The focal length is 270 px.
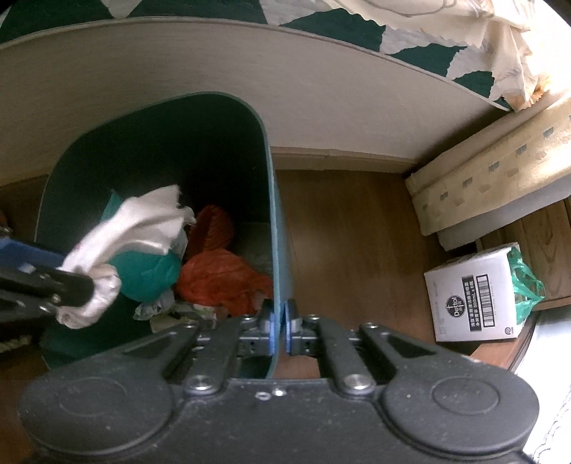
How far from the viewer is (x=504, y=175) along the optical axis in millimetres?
334

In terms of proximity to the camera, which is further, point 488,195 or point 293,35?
point 488,195

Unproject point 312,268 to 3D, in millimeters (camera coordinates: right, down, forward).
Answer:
(46, 42, 448)

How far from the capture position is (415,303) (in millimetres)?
524

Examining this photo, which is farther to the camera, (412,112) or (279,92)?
(412,112)

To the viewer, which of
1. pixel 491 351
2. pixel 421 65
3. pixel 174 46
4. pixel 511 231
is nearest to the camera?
pixel 174 46

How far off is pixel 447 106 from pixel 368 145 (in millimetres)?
187

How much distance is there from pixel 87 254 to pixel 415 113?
512 mm

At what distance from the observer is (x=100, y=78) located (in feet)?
0.748

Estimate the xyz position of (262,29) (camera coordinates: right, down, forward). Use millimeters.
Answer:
(-24, -234, 217)

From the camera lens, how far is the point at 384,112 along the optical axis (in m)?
0.392

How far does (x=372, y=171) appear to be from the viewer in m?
0.570

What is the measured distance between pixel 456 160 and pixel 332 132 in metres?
0.254

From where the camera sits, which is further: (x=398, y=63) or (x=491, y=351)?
(x=491, y=351)

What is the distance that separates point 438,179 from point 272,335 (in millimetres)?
530

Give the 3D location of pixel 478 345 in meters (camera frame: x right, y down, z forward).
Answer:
(0.392, 0.205, 0.399)

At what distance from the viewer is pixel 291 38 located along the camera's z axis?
0.767ft

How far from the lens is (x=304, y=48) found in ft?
0.821

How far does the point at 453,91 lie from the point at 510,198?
0.698ft

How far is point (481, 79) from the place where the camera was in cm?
27.3

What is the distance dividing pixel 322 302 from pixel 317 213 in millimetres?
159

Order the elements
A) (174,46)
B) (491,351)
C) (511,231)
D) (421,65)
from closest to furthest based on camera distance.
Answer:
(174,46), (421,65), (491,351), (511,231)

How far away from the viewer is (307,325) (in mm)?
101
